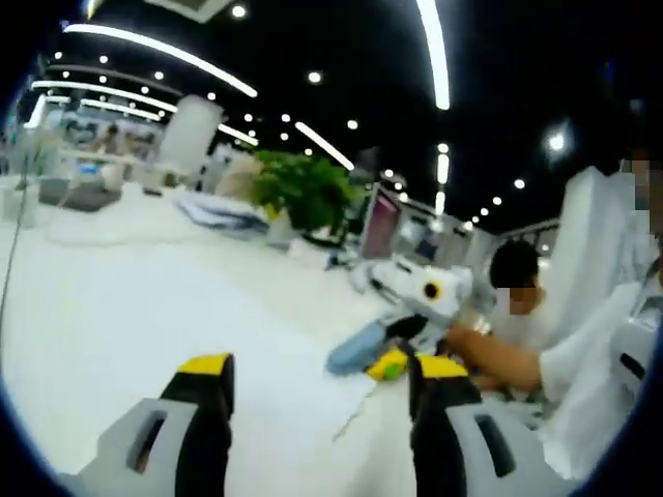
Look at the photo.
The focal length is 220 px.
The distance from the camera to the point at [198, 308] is 21.6 centimetres.
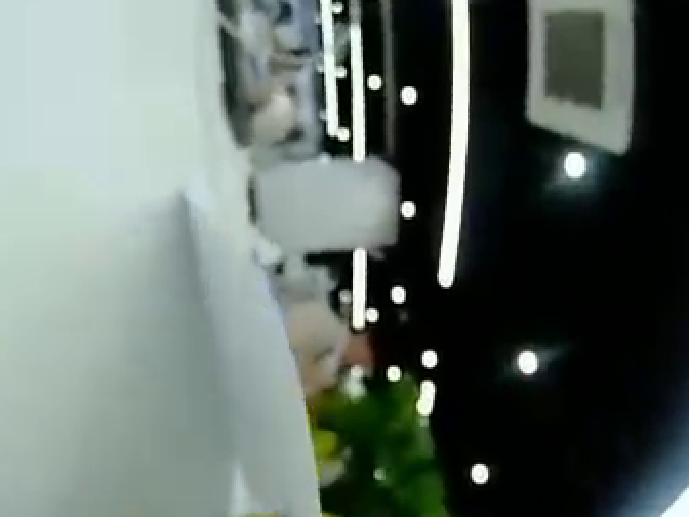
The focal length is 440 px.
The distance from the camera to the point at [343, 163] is 534.6 centimetres.
